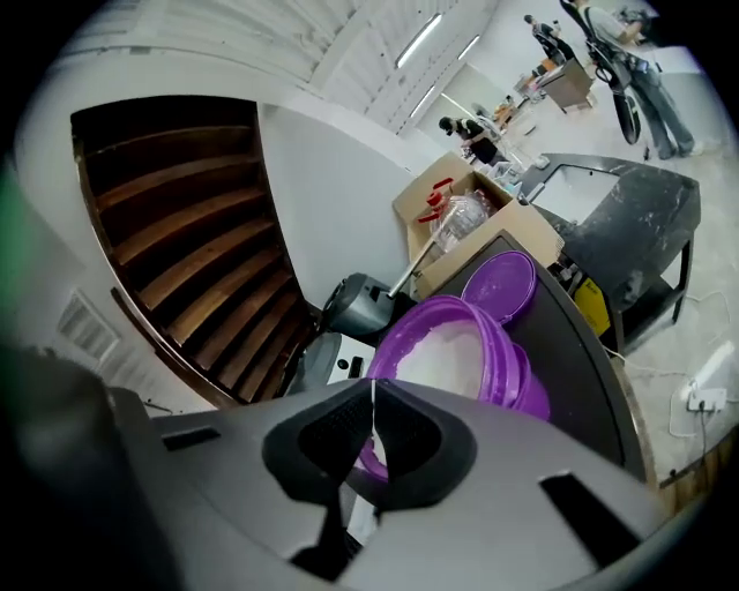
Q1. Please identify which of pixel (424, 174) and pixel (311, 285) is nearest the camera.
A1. Pixel (424, 174).

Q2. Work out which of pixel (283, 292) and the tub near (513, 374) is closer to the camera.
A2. The tub near (513, 374).

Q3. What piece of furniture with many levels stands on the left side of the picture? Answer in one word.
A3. Shelf

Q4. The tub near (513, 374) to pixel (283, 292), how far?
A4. 2019 mm.

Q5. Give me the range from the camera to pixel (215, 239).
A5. 955 mm.

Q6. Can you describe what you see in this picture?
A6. A fisheye view past a grey gripper shows a purple tub of white material, a cardboard box, dark wooden shelving and a bright workshop with people in the background.

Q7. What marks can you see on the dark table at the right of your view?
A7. Its dark surface has whitish smudges and specks on it.

